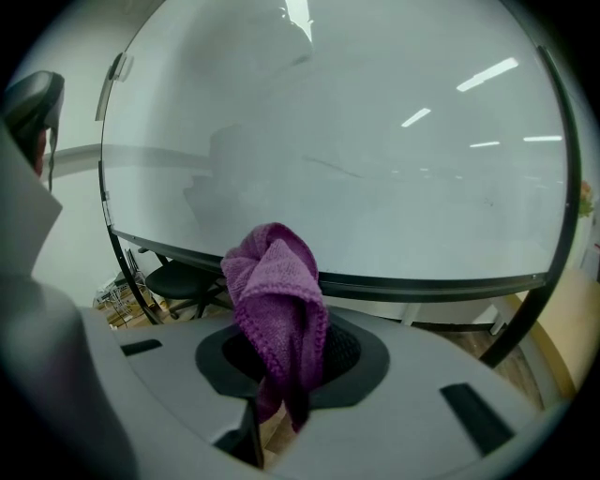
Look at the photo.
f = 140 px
1. Quick one: depth of the surface at <355, 153>?
6.4 inches from the camera.
2. Where along the depth axis is the surface at <332, 164>, counting from the camera?
Looks like 6.8 inches.
3. distance camera the surface at <398, 141>
Estimated at 5.6 inches.
4. Estimate the camera's range to the surface at <396, 134>.
It's 5.5 inches away.
5. Does the surface at <417, 143> sit beyond the 3 inches mark from the camera? Yes or no?
Yes
6. Depth to the surface at <340, 136>, please.
The camera is 6.4 inches from the surface at <340, 136>.
